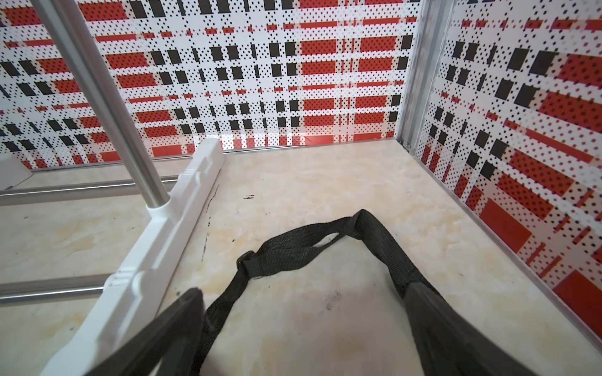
[request] distance gripper fingertips→the strap near (287, 252)?
[A] 137 millimeters
[B] 396 millimeters
[C] 195 millimeters
[D] 278 millimeters
[reply] A
